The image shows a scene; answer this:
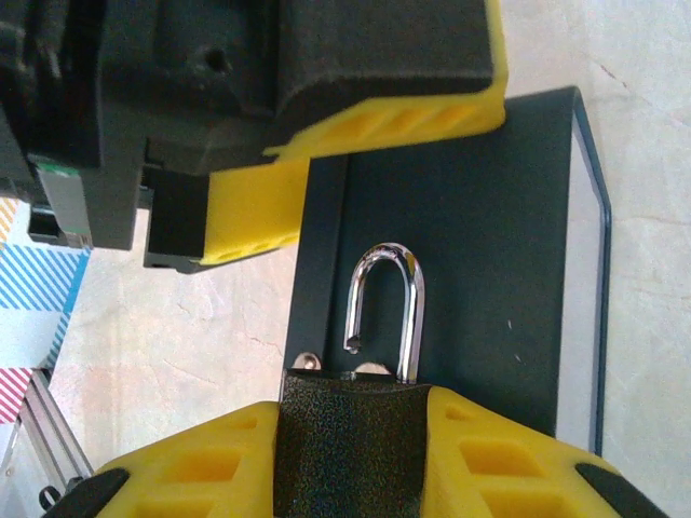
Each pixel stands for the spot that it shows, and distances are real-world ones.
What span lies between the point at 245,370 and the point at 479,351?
26.4 centimetres

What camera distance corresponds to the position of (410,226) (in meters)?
0.112

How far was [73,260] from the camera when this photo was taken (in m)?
0.594

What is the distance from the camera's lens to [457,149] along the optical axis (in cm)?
10.8

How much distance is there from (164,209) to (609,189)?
192 mm

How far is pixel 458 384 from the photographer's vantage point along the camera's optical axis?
9.7 cm

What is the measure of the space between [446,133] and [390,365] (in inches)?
2.30

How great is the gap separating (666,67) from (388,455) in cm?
21.6

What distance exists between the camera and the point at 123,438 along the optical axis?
424 mm

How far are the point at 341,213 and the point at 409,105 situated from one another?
0.211ft

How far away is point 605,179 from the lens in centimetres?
19.7

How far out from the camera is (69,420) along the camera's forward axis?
0.506 metres

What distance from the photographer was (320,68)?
5.0 centimetres

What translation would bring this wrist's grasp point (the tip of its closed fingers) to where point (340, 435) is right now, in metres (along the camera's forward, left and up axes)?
(-0.013, 0.001, 0.002)

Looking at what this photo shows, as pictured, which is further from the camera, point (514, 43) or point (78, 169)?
point (514, 43)

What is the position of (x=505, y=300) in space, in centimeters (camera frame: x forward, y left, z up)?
(9.4, -3.7, -0.9)

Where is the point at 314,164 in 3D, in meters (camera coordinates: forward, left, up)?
(0.135, 0.008, 0.031)

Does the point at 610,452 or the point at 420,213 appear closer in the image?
the point at 420,213

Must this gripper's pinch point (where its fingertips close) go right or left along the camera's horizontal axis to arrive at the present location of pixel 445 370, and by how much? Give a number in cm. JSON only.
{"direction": "right", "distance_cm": 2.3}

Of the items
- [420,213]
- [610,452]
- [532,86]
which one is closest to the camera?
[420,213]

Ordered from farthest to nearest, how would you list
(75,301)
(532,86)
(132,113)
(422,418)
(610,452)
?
(75,301)
(532,86)
(610,452)
(422,418)
(132,113)

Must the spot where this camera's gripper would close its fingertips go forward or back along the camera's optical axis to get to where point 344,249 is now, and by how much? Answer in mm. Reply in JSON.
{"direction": "forward", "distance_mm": 30}

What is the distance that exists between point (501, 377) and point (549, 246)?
1.18 inches

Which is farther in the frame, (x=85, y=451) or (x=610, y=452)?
(x=85, y=451)

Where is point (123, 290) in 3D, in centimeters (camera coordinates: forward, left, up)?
(47.4, 24.4, -3.4)

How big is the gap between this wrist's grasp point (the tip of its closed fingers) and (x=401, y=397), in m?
0.016

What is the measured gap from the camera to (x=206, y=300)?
374 millimetres
